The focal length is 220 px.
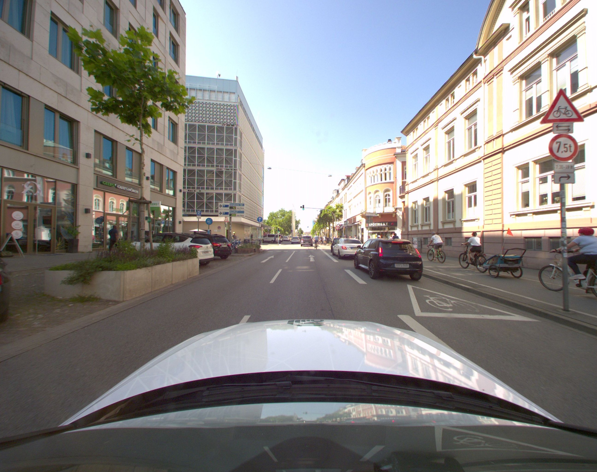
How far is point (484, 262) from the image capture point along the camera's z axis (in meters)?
9.25

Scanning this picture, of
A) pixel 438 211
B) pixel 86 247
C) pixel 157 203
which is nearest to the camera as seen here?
pixel 86 247

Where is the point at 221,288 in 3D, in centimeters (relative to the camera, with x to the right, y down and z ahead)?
(-248, 161, 680)

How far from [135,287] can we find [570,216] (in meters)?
15.1

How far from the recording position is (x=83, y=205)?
13320mm

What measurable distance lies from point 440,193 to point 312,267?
12.6 m

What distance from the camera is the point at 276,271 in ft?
32.4

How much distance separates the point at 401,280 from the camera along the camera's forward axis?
797cm

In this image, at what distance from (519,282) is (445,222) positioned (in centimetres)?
1000

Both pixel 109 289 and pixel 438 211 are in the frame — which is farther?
pixel 438 211

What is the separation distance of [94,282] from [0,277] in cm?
178

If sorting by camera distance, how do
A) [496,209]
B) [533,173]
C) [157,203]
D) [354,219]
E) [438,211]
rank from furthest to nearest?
[354,219] → [157,203] → [438,211] → [496,209] → [533,173]

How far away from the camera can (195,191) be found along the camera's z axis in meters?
40.9

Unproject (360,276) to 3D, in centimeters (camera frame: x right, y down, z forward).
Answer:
(222, 158, 859)

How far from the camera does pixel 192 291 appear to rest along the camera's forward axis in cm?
645

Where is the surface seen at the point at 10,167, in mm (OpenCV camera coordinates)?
(-13244, -2980, 10104)

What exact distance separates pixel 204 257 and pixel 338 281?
267 inches

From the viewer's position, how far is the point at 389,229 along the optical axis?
34782mm

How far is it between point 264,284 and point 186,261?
10.9 ft

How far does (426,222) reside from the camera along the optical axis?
18.8 meters

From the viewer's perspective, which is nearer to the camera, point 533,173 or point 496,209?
point 533,173

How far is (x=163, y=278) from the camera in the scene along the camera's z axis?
7036 millimetres

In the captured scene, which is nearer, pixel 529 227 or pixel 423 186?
pixel 529 227
